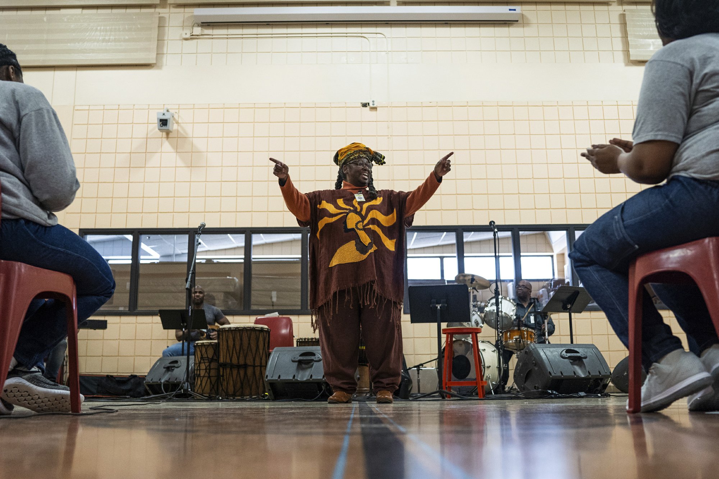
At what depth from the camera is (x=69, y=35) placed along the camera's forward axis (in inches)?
313

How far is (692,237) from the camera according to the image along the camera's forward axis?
143cm

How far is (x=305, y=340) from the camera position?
5.88 metres

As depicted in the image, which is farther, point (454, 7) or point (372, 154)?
point (454, 7)

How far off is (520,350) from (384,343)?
11.6 ft

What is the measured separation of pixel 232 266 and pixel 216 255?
27 centimetres

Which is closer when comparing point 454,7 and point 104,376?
point 104,376

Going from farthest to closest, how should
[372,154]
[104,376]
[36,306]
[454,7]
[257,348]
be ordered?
[454,7] > [104,376] > [257,348] > [372,154] > [36,306]

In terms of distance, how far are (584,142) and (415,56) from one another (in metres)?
2.42

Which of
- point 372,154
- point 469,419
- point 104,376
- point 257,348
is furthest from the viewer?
point 104,376

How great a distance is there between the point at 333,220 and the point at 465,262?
443cm

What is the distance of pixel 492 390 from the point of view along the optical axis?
5.97 meters

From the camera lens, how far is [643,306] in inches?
63.5

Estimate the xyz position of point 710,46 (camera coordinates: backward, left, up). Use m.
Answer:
(-1.48, -0.87, 0.47)

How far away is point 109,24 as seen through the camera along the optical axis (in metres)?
7.98

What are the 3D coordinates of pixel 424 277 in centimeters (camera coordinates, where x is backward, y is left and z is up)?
(-742, -80, -46)

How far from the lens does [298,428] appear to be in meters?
1.03

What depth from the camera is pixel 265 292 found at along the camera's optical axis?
7.28 m

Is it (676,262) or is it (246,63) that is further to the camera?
(246,63)

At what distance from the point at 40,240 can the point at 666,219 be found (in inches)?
65.9

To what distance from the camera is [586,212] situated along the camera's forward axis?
741 centimetres

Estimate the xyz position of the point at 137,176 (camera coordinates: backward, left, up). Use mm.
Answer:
(-7555, 2781, 793)

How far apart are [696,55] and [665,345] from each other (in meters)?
0.73
